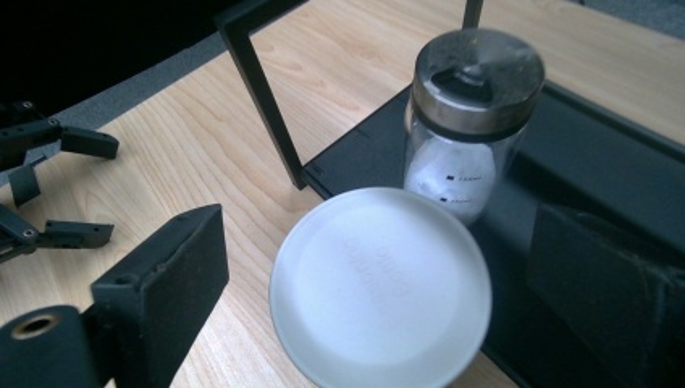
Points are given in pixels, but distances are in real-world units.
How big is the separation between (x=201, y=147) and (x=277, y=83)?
95 mm

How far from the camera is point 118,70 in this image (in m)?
1.086

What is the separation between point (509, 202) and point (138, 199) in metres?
0.280

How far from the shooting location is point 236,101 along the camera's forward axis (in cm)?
33.1

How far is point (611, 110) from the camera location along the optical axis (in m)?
0.268

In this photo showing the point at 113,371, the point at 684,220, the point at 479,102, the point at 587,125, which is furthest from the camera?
the point at 587,125

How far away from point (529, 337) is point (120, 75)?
129.4 centimetres

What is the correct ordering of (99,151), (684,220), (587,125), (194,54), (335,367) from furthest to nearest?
(194,54) → (99,151) → (587,125) → (684,220) → (335,367)

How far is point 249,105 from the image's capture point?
1.066ft

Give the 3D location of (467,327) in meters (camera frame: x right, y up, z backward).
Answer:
(0.028, -0.030, -0.078)

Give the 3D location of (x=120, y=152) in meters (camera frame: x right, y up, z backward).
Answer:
(-0.200, 0.038, -0.316)

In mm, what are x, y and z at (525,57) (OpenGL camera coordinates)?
(76, 57, -144)

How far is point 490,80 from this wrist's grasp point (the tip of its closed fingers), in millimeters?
79

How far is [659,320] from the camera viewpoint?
5.9 cm

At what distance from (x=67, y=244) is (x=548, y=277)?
0.288m

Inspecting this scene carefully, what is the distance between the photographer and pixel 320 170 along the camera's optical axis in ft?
0.845

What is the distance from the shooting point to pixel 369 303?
0.083 metres

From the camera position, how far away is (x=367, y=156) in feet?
0.854

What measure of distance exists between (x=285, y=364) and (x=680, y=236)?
24.0 cm

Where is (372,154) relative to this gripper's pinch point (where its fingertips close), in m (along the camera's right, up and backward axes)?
(0.014, 0.036, -0.148)

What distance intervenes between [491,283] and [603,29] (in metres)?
0.277

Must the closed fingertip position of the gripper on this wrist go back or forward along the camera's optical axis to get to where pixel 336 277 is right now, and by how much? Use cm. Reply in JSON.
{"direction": "back", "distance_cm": 2.5}

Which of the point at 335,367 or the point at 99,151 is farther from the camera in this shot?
the point at 99,151

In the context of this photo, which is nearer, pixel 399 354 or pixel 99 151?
pixel 399 354

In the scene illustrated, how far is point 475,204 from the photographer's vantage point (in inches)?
7.63

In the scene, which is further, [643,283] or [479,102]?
[479,102]

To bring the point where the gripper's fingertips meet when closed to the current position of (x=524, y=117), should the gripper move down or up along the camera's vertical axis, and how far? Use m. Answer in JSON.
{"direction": "up", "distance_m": 0.038}
